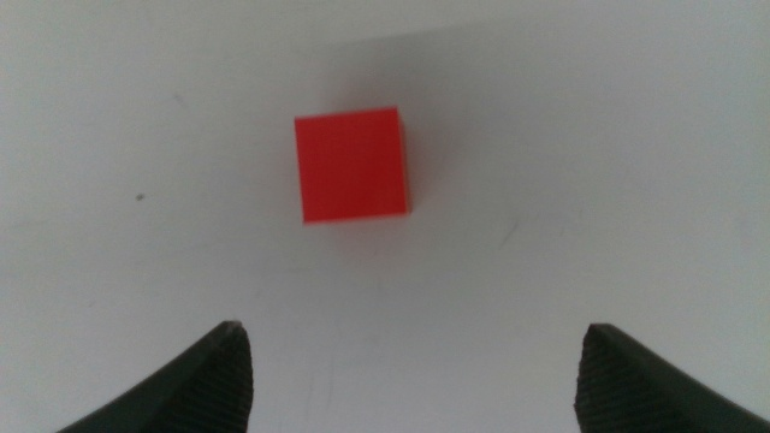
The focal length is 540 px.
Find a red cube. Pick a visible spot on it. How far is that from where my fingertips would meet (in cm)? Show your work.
Where the fingertips would meet: pixel (415, 360), depth: about 11.9 cm
Red cube: pixel (350, 165), depth: about 23.7 cm
Forward = object depth - fingertip depth = 23.7 - 11.9 = 11.8 cm
Right of the fingertips: about -2.2 cm
Down from the fingertips: about -5.3 cm
Total distance = sqrt(forward^2 + right^2 + down^2) = sqrt(11.8^2 + (-2.2)^2 + (-5.3)^2) = 13.1 cm
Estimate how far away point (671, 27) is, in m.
0.28
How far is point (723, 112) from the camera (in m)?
0.28
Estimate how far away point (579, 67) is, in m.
0.29
